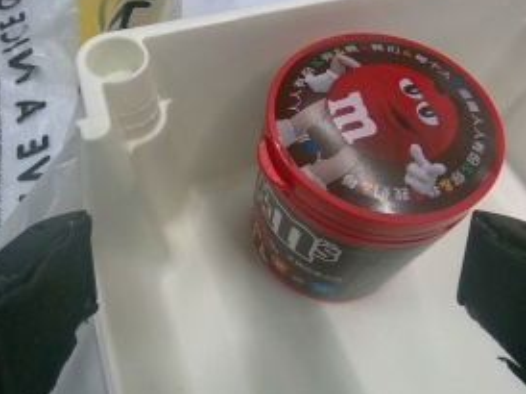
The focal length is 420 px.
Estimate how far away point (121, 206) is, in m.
0.12
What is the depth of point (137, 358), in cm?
13.6
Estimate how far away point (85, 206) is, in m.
0.12
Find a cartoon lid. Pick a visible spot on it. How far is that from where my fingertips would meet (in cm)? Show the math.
Where the fingertips would meet: at (274, 229), depth ≈ 11.2 cm
Cartoon lid: at (386, 125), depth ≈ 10.8 cm
Forward = object depth - fingertip depth = 10.8 - 11.2 = -0.4 cm
Right of the fingertips ≈ 2.9 cm
Down from the fingertips ≈ -2.7 cm
Total distance = √(forward² + right² + down²) = √((-0.4)² + 2.9² + (-2.7)²) = 4.0 cm
